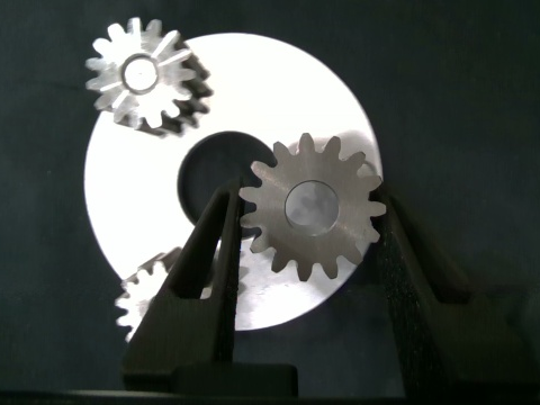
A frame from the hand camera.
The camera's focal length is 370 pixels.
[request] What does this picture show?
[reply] Two dark gripper fingers are on either side of a grey metal gear, above a shiny ring-shaped disc with two more gears on it, against a dark background.
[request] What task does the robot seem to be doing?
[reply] It seems to be picking up or placing a metal gear at the ring-shaped disc.
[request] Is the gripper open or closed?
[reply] Partly open, around a gear
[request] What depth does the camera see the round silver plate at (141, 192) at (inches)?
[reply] about 6.7 inches
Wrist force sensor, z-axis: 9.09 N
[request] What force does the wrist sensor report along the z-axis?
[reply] The wrist sensor reports 9.09 N along the z-axis.
